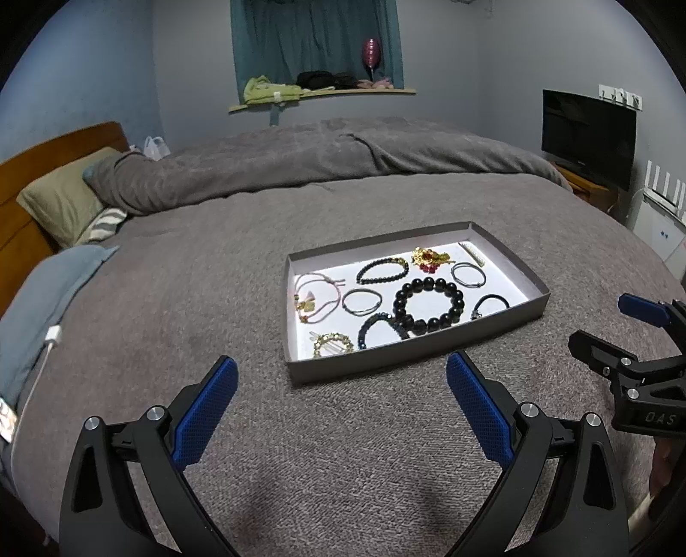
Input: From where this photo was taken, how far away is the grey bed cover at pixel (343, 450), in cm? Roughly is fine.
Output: Approximately 17cm.
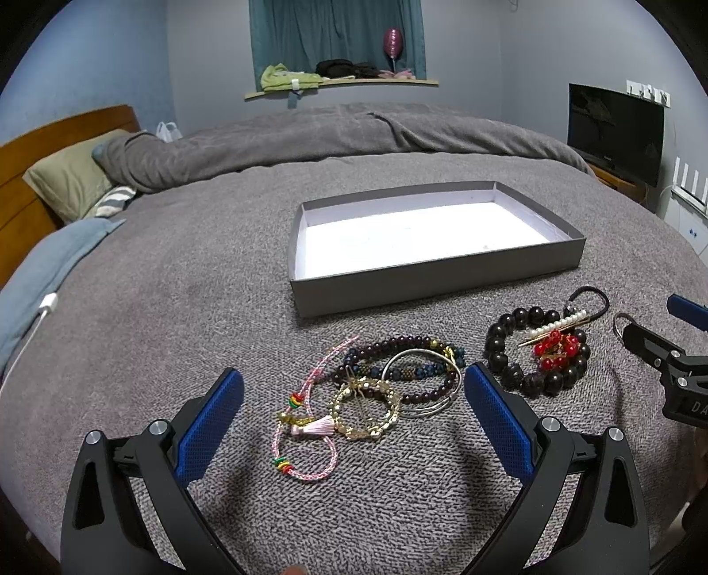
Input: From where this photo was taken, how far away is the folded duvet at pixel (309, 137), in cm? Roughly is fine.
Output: Approximately 69cm.
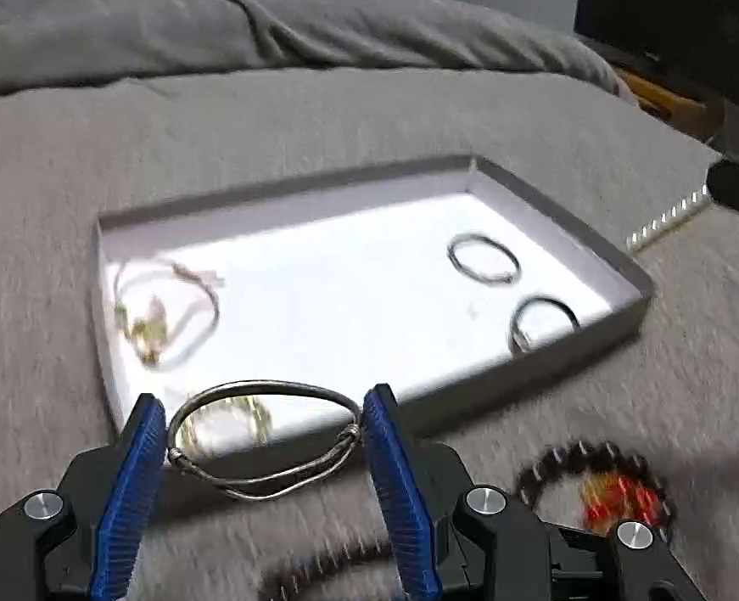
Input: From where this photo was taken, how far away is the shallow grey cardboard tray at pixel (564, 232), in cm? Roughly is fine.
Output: Approximately 35cm.
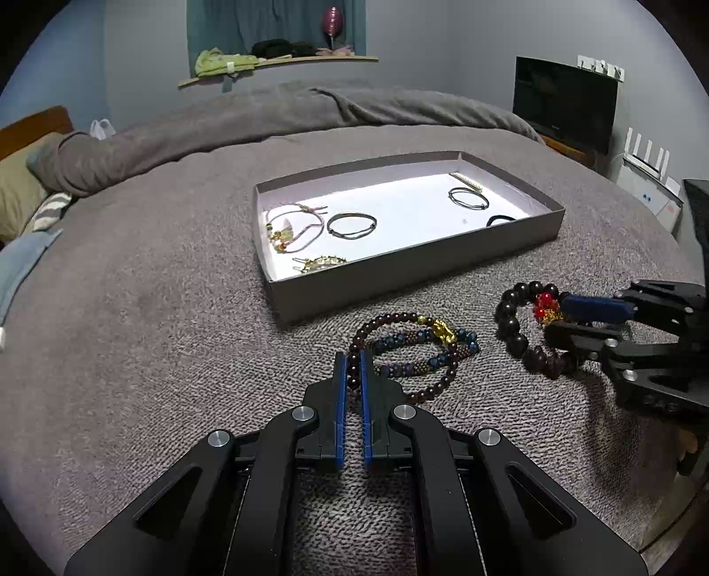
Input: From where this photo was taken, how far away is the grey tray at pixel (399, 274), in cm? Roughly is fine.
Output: Approximately 18cm.
